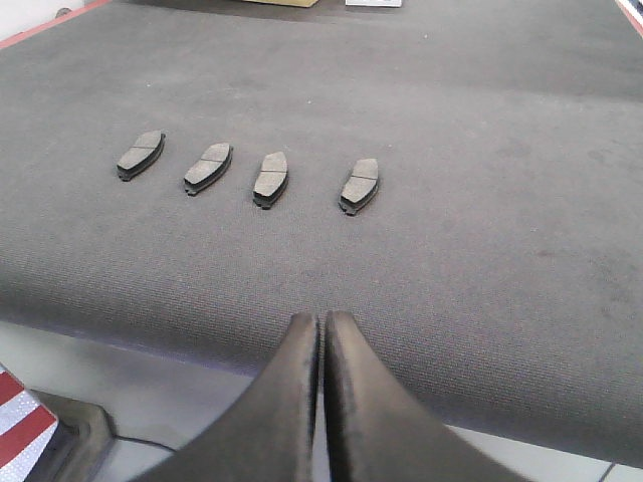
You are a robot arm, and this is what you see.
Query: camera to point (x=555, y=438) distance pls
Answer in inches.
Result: 15.8 inches
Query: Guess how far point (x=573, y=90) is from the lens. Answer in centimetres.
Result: 85.0 centimetres
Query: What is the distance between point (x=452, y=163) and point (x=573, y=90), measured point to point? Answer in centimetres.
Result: 35.4 centimetres
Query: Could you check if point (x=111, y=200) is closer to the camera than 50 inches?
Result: yes
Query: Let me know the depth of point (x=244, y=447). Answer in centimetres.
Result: 6.5 centimetres
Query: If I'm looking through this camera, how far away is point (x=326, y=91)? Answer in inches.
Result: 32.9 inches
